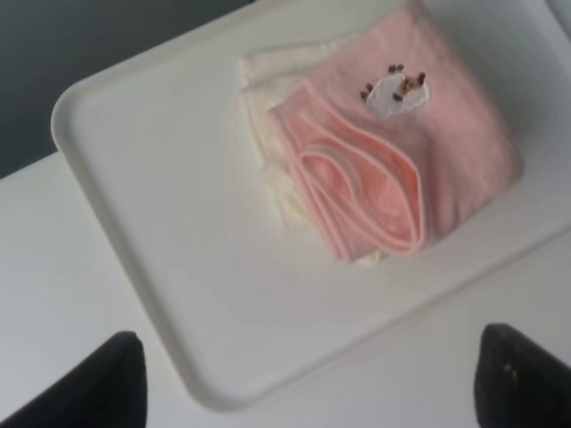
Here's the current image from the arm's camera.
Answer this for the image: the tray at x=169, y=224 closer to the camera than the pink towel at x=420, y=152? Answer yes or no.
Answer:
No
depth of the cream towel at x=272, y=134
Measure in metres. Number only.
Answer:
0.371
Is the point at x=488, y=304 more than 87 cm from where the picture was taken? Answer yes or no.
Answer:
No
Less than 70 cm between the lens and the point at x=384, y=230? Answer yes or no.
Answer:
Yes
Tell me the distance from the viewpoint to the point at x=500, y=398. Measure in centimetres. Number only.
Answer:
9.7
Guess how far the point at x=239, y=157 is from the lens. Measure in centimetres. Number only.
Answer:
39.4
